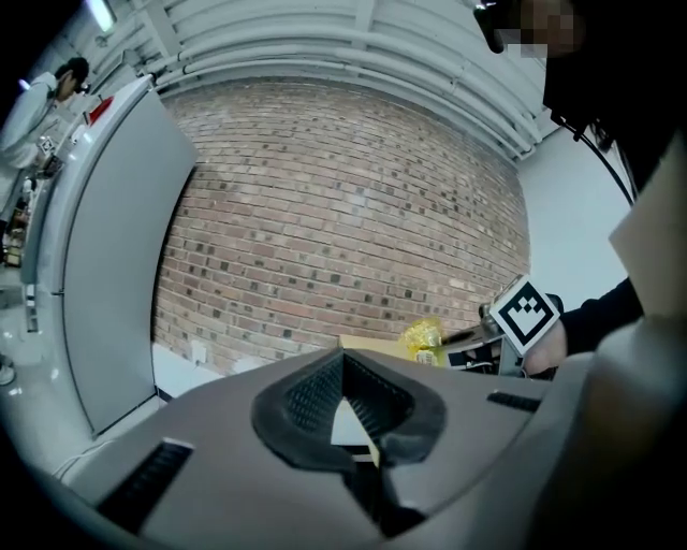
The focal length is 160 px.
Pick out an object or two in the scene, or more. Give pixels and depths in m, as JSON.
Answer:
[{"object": "wrapper", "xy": [422, 337], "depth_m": 0.225}]

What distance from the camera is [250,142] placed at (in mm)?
736

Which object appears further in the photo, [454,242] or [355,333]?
[454,242]

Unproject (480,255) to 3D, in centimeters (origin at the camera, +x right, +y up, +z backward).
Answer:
(91.1, 10.8, -87.3)

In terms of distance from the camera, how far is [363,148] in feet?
2.680

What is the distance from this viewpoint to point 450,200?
869 mm

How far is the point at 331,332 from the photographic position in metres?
0.725

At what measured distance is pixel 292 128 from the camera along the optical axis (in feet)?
2.538

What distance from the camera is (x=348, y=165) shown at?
79.5 cm

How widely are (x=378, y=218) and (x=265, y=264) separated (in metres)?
0.596

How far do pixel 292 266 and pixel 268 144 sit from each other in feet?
2.439

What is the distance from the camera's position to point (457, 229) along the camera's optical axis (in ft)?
2.818

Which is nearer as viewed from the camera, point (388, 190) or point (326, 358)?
point (326, 358)

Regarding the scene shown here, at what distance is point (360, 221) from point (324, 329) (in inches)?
21.47

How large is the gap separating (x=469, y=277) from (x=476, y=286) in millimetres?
83

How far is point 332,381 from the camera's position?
0.298 feet

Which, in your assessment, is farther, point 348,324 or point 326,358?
point 348,324

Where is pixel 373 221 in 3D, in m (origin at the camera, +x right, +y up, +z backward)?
(0.157, 0.251, -0.788)
